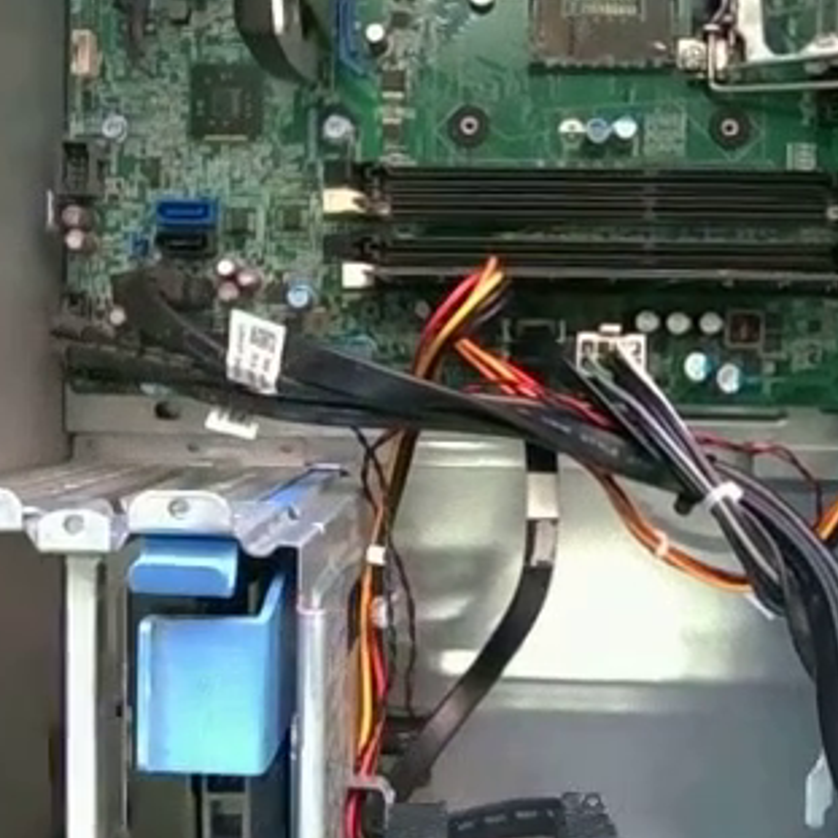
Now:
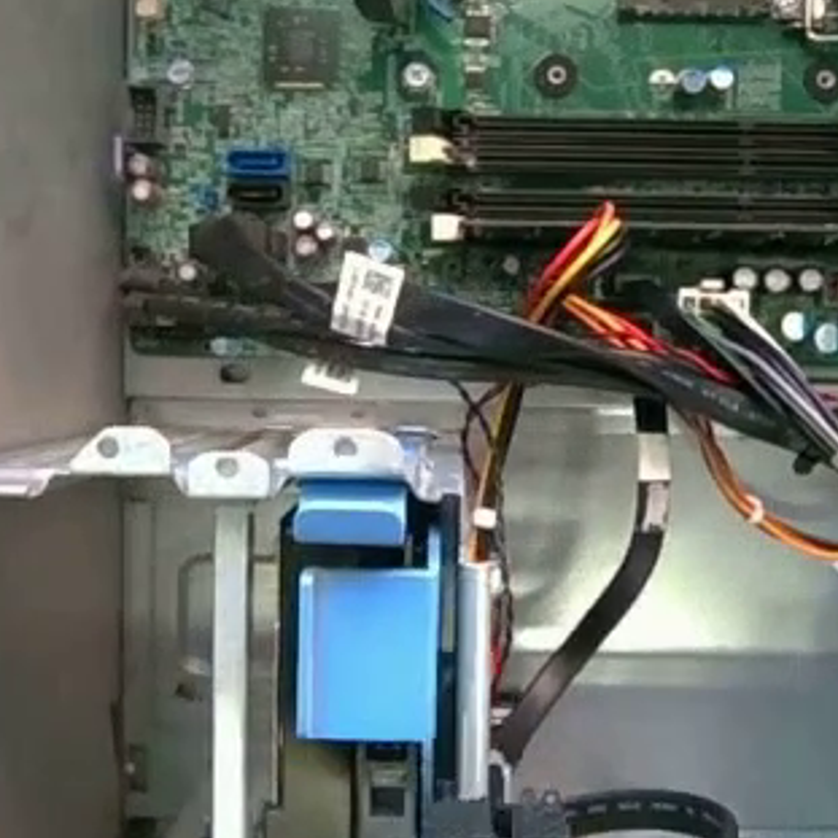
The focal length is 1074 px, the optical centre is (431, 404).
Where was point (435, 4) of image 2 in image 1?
[349, 61]
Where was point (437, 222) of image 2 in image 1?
[347, 270]
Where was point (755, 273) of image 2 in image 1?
[657, 316]
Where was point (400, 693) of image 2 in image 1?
[233, 731]
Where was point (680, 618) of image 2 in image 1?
[607, 644]
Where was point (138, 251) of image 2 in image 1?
[73, 297]
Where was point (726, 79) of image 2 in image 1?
[629, 129]
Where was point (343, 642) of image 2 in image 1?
[181, 684]
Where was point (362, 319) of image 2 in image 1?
[252, 370]
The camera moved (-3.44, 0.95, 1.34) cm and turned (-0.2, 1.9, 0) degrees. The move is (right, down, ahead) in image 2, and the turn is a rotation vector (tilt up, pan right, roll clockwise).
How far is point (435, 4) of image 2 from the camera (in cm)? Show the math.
Same point in image 1: (349, 61)
Lens distortion: small
Without the rotation = (349, 61) rotated by (0.2, -1.9, 0) degrees = (313, 56)
Disparity in x = 313 - 435 = -122 px
Pixels from centre = 313 - 431 = -118 px
Depth = (focal length * move right - pixels from centre * move ahead) / disparity = (1074 * (-3.44) - (-118) * 1.34) / (-122) = (-3694.56 - (-158.12)) / (-122) = -3536.44 / (-122) = 29.0 cm
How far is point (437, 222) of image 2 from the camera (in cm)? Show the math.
Same point in image 1: (347, 270)
Lens distortion: small
Without the rotation = (347, 270) rotated by (0.2, -1.9, 0) degrees = (311, 266)
Disparity in x = 311 - 437 = -126 px
Pixels from centre = 311 - 431 = -120 px
Depth = (focal length * move right - pixels from centre * move ahead) / disparity = (1074 * (-3.44) - (-120) * 1.34) / (-126) = (-3694.56 - (-160.8)) / (-126) = -3533.76 / (-126) = 28.0 cm
